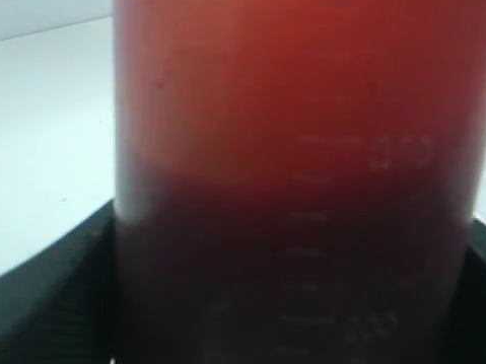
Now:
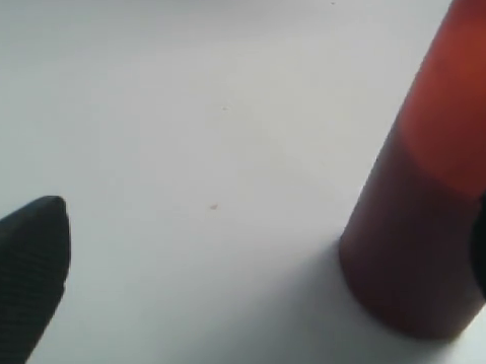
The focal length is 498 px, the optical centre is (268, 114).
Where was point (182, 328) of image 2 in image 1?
out of view
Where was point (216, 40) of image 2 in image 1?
[91, 85]
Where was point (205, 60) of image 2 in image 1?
[69, 115]
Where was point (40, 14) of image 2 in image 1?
out of view
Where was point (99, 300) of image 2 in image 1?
out of view
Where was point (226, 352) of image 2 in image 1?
out of view
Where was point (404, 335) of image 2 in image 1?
out of view
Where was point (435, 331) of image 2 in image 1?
out of view
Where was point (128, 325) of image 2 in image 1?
out of view
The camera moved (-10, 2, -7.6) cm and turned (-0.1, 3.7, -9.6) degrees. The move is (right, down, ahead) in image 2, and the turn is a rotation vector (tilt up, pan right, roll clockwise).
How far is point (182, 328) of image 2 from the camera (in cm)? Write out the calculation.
Same point in image 1: out of view, so can't triangulate
Estimated depth ≈ 21.4 cm
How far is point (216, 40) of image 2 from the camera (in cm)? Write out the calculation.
Same point in image 1: (91, 85)
Lens distortion: small
Corrected for the turn = (91, 85) rotated by (0.1, -3.7, 9.6) degrees = (62, 51)
Disparity in x = 62 - 216 = -154 px
Pixels from centre = 62 - 268 = -206 px
Depth = (focal length * move right - pixels from centre * move ahead) / disparity = (498 * (-10) - (-206) * (-7.6)) / (-154) = (-4980 - 1565.6) / (-154) = -6545.6 / (-154) = 42.5 cm
